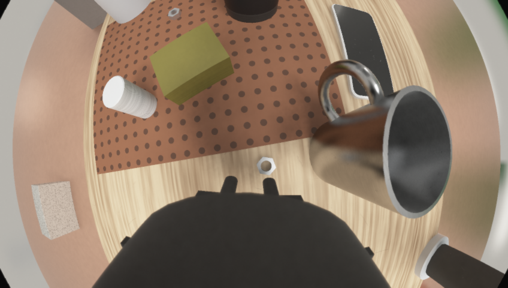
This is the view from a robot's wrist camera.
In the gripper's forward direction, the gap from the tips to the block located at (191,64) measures 2.1 centimeters.
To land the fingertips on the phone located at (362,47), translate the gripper 13.8 centimeters to the right, 14.2 centimeters up and 5.7 centimeters forward.
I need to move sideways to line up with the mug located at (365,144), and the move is 5.7 centimeters to the right.
